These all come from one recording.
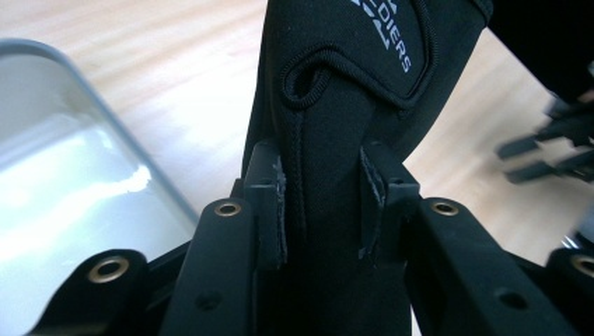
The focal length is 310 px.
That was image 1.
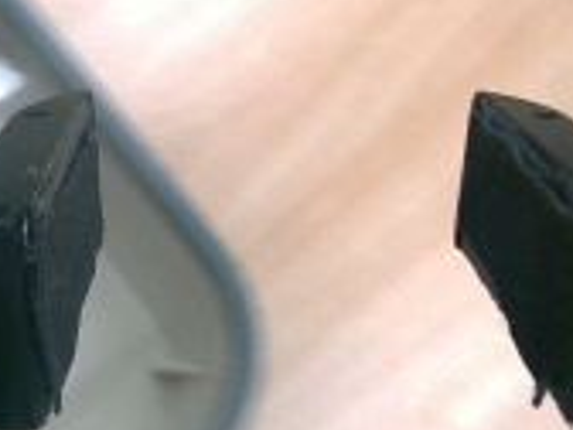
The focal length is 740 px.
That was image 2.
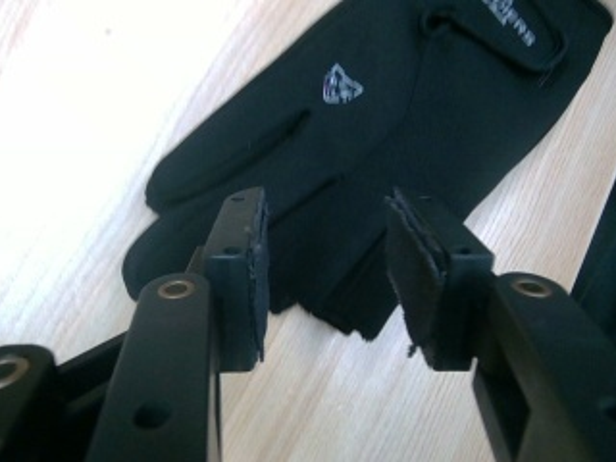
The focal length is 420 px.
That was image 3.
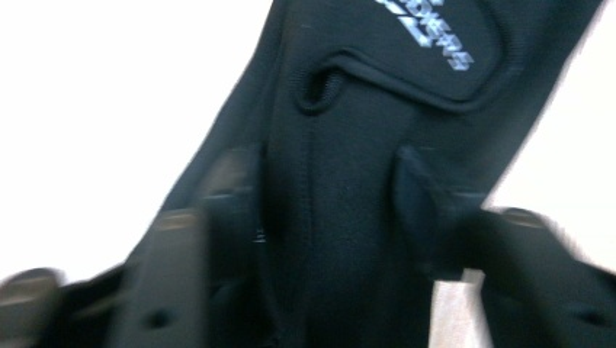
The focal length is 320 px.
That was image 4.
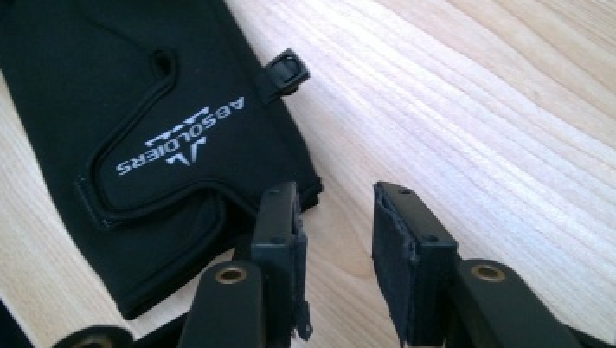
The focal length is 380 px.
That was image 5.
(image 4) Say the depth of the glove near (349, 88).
About 9.3 cm.

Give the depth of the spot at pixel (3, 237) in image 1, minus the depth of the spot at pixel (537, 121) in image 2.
15.3 cm.

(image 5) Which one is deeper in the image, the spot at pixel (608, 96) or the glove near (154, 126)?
The spot at pixel (608, 96).

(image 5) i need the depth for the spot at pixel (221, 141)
About 13.9 cm.

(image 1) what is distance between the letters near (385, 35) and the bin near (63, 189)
About 30.7 cm.

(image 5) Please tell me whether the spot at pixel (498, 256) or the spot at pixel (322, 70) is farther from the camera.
The spot at pixel (322, 70).

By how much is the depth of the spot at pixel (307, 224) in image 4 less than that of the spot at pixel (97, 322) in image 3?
6.3 cm.

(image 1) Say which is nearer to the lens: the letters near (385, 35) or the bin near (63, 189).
The letters.

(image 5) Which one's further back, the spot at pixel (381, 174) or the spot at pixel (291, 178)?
The spot at pixel (381, 174).

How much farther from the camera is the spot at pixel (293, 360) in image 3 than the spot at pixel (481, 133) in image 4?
7.1 cm.

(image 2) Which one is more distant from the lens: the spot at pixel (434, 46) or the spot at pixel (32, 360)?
The spot at pixel (434, 46).

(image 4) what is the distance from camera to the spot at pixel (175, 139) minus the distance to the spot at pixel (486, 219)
About 4.7 cm.

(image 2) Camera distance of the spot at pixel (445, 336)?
About 28.0 cm.

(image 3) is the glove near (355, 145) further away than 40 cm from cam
No.

